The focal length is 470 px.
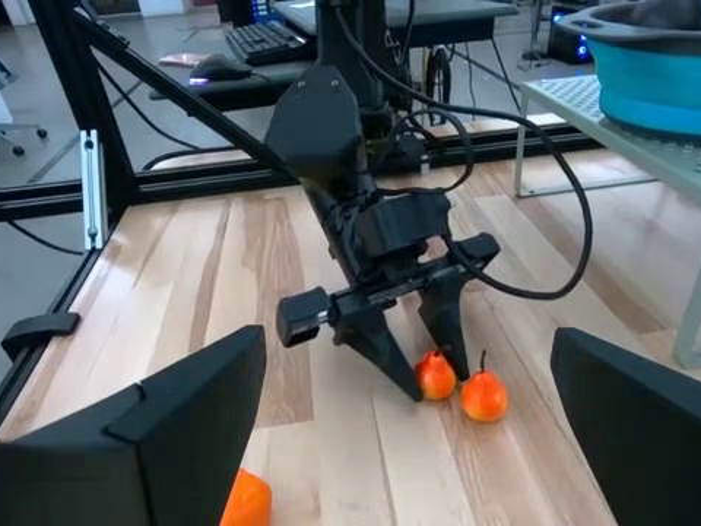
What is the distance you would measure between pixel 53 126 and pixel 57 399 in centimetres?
428.5

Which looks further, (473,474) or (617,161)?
(617,161)

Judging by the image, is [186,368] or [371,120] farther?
[371,120]

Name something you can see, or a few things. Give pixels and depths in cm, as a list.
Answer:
- blue bowl [695, 88]: 31.7 cm

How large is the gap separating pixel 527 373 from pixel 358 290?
0.14m

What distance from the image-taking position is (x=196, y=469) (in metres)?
0.07

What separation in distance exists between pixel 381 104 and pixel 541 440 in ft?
0.92

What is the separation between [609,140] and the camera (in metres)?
0.39

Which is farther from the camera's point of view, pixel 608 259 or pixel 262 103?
pixel 262 103

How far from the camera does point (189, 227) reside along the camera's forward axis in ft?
1.94

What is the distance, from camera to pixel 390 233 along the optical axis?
30.9cm

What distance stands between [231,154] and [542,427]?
609mm

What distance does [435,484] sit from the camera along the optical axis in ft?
0.94

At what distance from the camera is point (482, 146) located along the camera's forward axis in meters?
0.70

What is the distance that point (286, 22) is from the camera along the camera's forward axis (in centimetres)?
121.8

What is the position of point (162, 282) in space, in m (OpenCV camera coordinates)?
(-0.193, 0.020, 0.496)

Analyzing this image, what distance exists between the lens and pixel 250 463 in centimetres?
31.2

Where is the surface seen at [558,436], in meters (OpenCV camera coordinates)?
(0.138, 0.115, 0.307)
